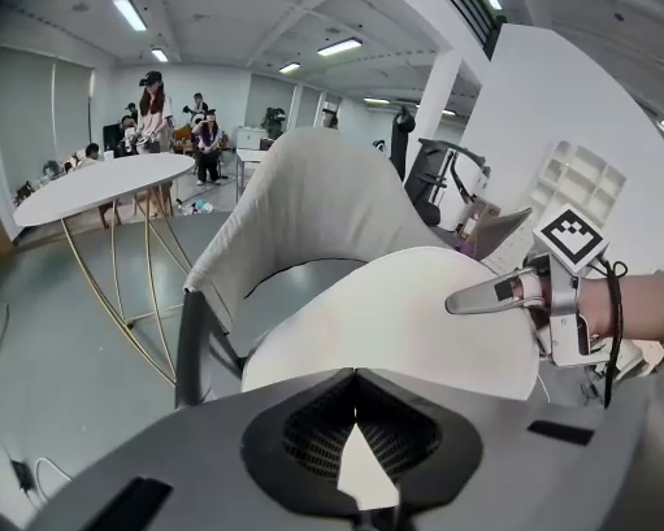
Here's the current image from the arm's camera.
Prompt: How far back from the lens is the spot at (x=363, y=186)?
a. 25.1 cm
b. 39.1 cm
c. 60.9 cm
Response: b

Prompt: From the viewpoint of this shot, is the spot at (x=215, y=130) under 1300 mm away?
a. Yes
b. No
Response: b

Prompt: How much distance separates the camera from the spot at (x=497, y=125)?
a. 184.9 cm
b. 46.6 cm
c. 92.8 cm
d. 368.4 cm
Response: a

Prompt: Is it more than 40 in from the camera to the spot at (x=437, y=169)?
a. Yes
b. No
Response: a

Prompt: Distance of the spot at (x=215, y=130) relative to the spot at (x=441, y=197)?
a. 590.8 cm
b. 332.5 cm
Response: b

